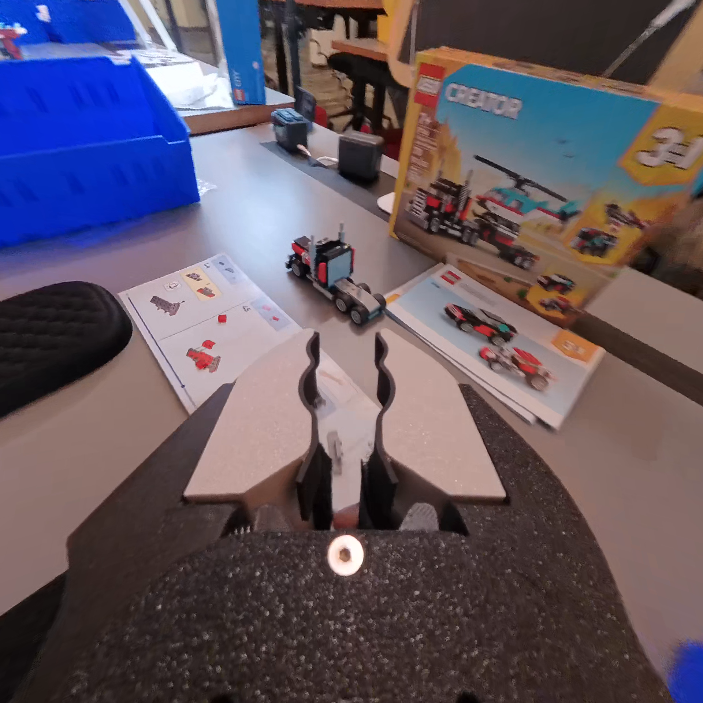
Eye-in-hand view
Is the manual @ 197,303 nearer to the point the photo was taken from than the spot at 693,280? yep
Give me the depth of the spot at 132,341. Reply in plain English. Somewhere near 0.288 m.
Estimate the camera's range to the spot at 576,260. Reply in plain English. It's roughly 0.281 m from the lens.
Please tell me the depth of the spot at 412,226 as seen from the camera. Reply in plain English. 0.396 m.
How far back from the lens is the spot at 240,499? Reply in plain English. 0.062 m from the camera.
Depth check: which is nearer the camera, the spot at 436,18 or the spot at 54,317? Reply in plain English. Should be the spot at 54,317.
what's the real distance the manual @ 197,303 to the spot at 576,260
Reply in plain English. 0.387 m
What is the Euclidean distance between the spot at 132,341 and the spot at 412,226? Reply in plain English. Approximately 0.352 m.
